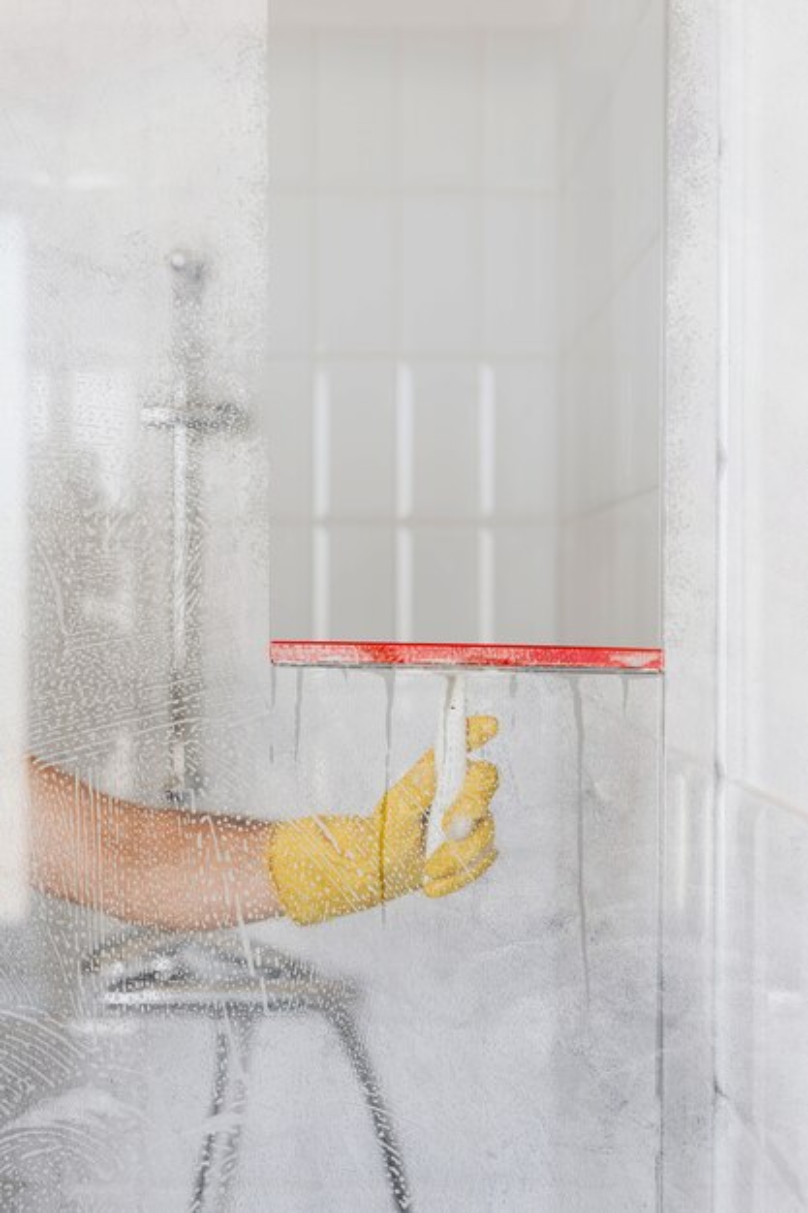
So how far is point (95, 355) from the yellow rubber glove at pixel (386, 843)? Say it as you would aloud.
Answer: Forty-two centimetres
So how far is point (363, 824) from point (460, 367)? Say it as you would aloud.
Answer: Thirty-four centimetres
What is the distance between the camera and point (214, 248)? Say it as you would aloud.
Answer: One hundred forty-four centimetres
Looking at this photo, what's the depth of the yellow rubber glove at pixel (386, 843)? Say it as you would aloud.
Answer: One hundred forty-four centimetres
